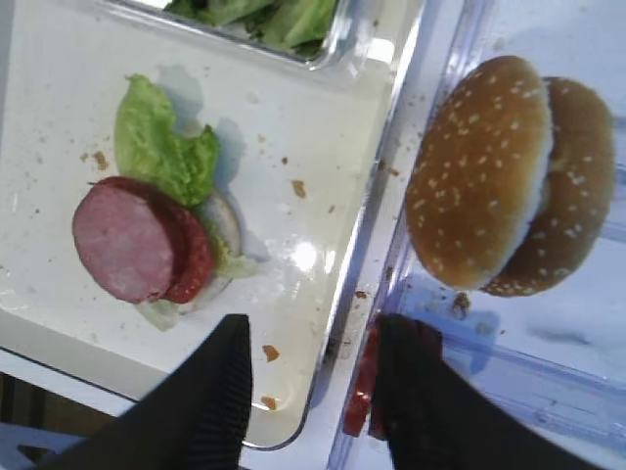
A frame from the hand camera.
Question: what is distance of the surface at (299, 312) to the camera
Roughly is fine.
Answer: 11 inches

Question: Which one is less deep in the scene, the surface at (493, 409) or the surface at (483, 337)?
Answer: the surface at (493, 409)

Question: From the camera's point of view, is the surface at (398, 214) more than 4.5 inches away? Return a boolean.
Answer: true

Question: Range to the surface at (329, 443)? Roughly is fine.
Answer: 12 inches

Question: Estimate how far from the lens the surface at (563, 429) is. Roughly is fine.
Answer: 10 inches

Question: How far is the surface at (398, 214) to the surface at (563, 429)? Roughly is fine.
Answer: 6 inches

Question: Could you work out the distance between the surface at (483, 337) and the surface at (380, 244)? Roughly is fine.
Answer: 3 inches

